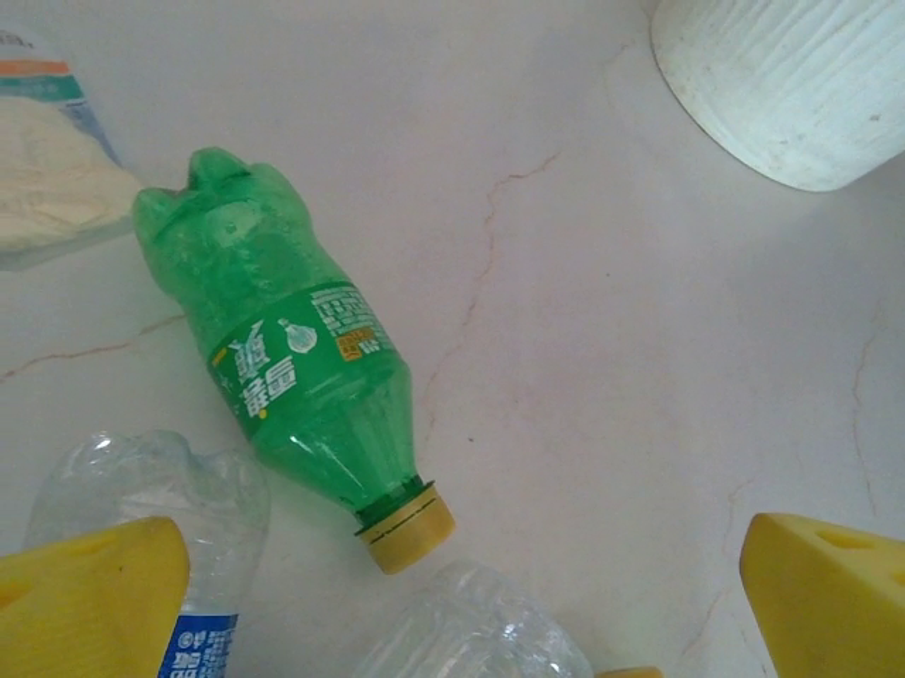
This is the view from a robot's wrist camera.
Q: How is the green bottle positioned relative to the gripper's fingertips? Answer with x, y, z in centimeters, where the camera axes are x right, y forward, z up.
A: (-4.5, 7.8, 2.3)
